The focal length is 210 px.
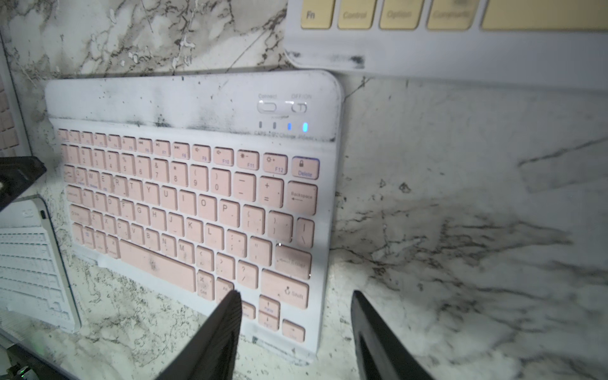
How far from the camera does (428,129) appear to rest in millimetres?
87

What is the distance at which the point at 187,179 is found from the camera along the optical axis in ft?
0.478

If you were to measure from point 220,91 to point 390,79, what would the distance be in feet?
0.298

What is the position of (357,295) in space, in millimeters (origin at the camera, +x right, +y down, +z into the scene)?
(26, 44, 90)

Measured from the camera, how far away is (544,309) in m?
0.082

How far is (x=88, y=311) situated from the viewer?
237 mm

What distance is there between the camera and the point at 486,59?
0.077 metres

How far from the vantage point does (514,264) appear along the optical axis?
3.30 inches

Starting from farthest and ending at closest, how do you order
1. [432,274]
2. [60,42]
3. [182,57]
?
[60,42] > [182,57] > [432,274]

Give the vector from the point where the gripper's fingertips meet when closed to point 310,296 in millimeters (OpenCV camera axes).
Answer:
(7, 9, 27)

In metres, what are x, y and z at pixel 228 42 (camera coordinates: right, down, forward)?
(-0.037, -0.073, 0.117)

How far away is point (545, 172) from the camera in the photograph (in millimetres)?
76

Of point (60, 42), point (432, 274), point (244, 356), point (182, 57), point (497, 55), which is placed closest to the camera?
point (497, 55)

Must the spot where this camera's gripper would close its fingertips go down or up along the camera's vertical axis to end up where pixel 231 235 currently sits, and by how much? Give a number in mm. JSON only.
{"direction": "up", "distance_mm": 20}

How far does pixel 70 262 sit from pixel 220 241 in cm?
22.8

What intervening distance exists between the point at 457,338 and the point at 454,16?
0.408 feet

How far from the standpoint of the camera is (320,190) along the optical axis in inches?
4.34

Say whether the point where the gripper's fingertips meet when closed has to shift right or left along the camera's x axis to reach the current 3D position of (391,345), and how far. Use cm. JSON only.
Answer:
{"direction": "right", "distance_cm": 2.8}

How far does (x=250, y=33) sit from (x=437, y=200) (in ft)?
0.389

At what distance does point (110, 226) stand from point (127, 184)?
1.87 inches

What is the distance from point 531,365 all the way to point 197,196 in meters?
0.184

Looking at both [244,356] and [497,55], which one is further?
[244,356]

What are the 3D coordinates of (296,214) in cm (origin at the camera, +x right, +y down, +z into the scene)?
(0.0, 1.5, 11.8)

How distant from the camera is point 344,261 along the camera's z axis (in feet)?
0.366

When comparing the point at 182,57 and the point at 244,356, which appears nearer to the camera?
the point at 182,57

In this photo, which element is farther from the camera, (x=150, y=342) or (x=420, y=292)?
(x=150, y=342)

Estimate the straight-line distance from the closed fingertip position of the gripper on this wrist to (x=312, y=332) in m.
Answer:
0.044
